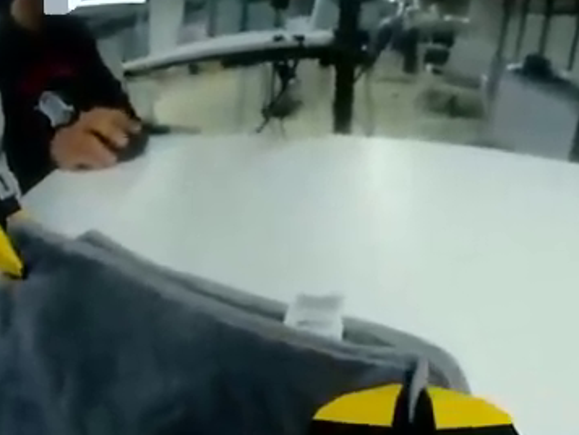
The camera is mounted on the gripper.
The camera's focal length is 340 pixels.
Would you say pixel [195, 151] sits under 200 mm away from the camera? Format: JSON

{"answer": false}

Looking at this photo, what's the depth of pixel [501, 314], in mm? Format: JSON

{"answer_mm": 163}

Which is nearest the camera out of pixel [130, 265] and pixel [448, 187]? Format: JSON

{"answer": "pixel [130, 265]"}

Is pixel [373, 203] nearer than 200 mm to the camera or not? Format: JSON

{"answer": false}

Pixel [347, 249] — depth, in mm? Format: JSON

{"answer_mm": 230}

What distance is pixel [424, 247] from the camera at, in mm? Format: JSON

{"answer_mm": 225}

